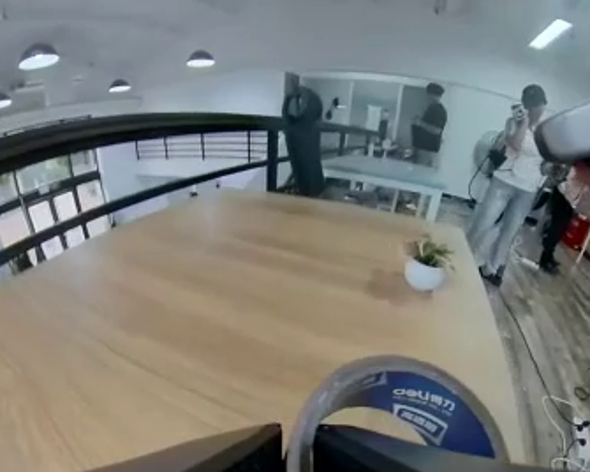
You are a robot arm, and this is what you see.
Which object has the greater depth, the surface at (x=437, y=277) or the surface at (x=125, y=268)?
The surface at (x=125, y=268).
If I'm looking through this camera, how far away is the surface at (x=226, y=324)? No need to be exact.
Roughly 292 mm.
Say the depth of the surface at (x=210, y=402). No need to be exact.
Roughly 195 mm.
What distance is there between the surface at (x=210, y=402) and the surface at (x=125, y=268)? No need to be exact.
Roughly 320 mm.
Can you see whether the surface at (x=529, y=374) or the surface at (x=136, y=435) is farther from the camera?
The surface at (x=529, y=374).
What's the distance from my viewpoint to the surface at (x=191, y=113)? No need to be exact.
Roughly 895 mm.
